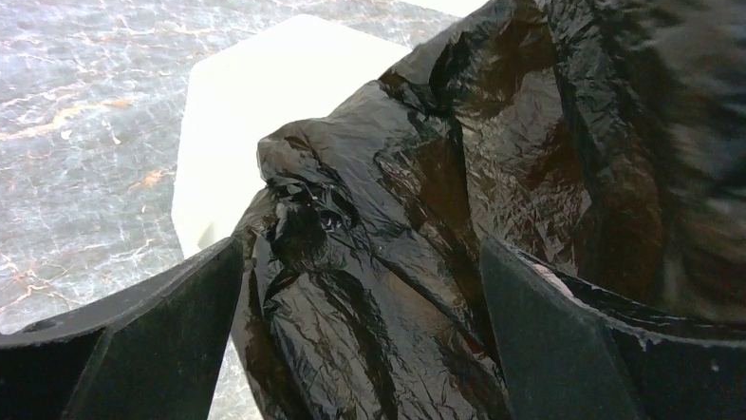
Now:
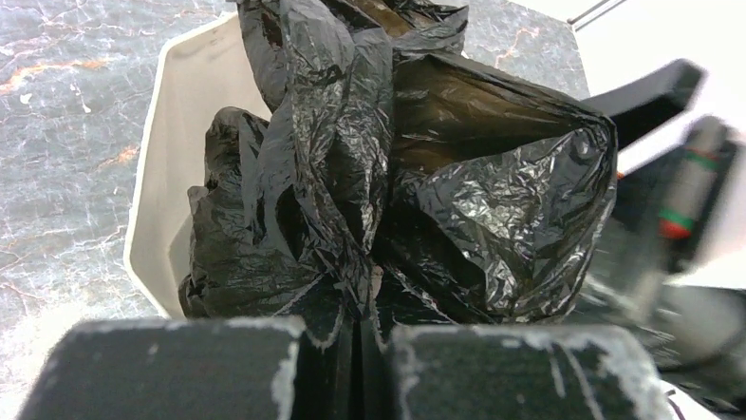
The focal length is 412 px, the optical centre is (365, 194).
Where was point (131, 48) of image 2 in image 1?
[151, 87]
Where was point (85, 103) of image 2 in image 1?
[115, 135]
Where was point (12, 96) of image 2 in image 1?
[55, 133]
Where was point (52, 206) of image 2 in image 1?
[91, 225]
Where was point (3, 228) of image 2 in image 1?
[51, 245]
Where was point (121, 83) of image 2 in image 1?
[145, 117]
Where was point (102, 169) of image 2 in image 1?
[132, 191]
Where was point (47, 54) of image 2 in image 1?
[83, 97]
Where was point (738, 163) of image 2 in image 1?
moved
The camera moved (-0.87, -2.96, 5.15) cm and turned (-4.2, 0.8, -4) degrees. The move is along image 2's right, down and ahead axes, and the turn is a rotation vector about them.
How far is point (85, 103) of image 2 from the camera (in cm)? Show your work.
Match in image 1: (115, 135)
Lens distortion: small
With the camera's turn undone = (115, 135) rotated by (4.2, -0.8, 4) degrees = (109, 85)
Shift in x = 109 − 85 = 24 px
Pixels from centre = 109 − 365 = -256 px
Depth = (focal length × move right − pixels from centre × move ahead) / shift = (412 × (-0.87) − (-256) × 5.15) / 24 = (-358.44 − (-1318.4)) / 24 = 959.96 / 24 = 40.0 cm
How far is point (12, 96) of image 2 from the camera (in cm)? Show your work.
Match in image 1: (55, 133)
Lens distortion: small
With the camera's turn undone = (55, 133) rotated by (4.2, -0.8, 4) degrees = (47, 79)
Shift in x = 47 − 12 = 35 px
Pixels from centre = 47 − 365 = -318 px
Depth = (focal length × move right − pixels from centre × move ahead) / shift = (412 × (-0.87) − (-318) × 5.15) / 35 = (-358.44 − (-1637.7)) / 35 = 1279.26 / 35 = 36.6 cm
